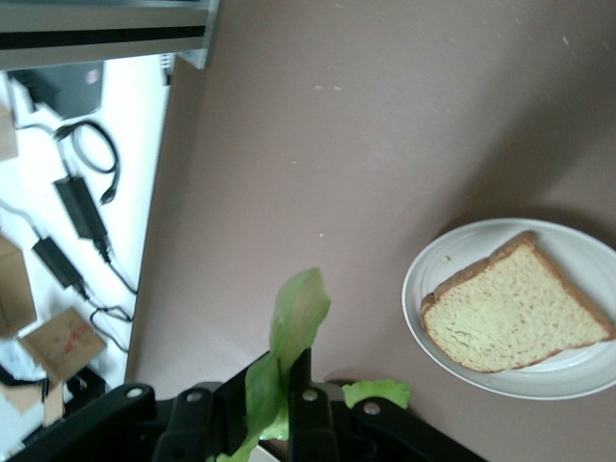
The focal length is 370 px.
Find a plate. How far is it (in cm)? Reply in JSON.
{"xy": [578, 372], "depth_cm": 33.8}
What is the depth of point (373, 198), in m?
0.375
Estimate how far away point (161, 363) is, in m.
0.793
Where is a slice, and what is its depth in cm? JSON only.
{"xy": [507, 312], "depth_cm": 33.6}
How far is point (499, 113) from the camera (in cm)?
29.0
